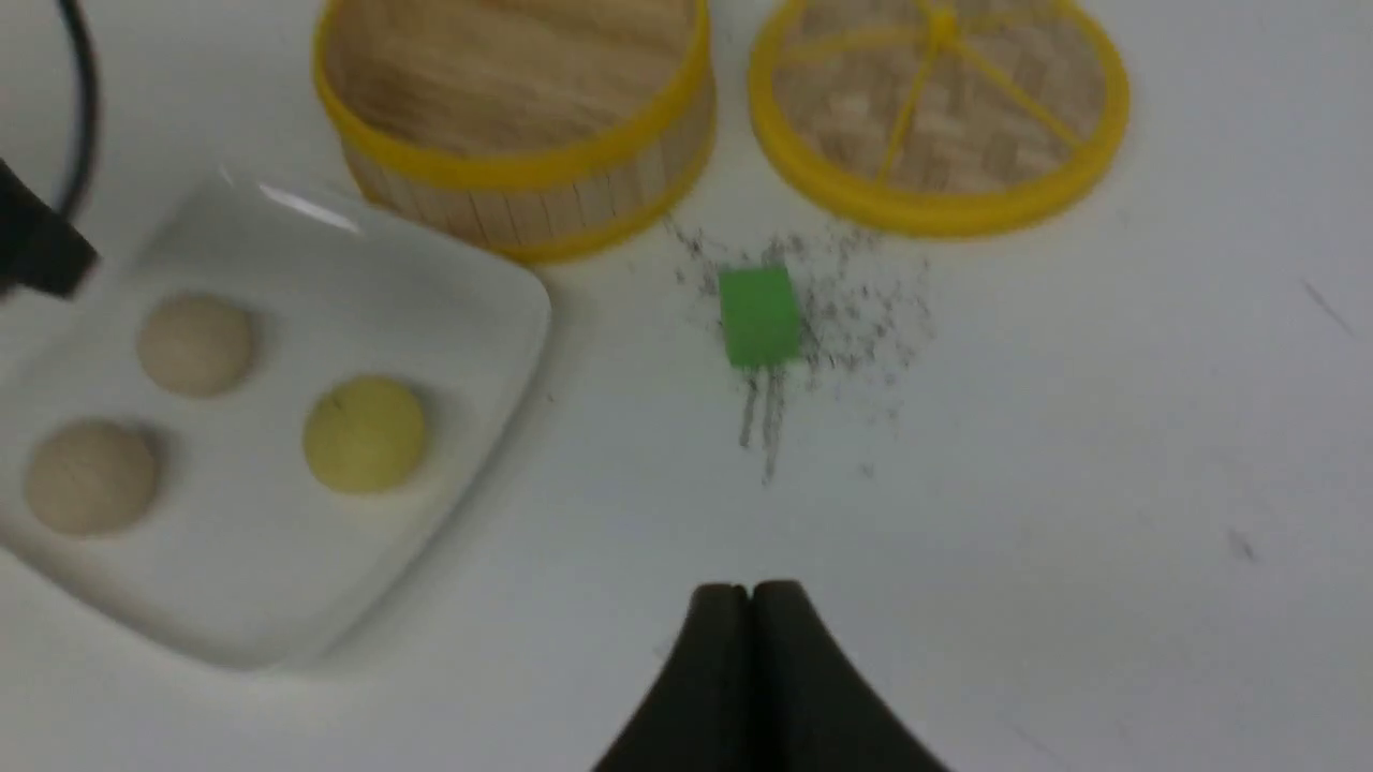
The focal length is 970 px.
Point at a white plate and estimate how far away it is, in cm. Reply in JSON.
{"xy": [260, 559], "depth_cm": 43.4}
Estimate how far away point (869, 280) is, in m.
0.509
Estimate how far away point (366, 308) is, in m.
0.509
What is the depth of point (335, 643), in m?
0.410
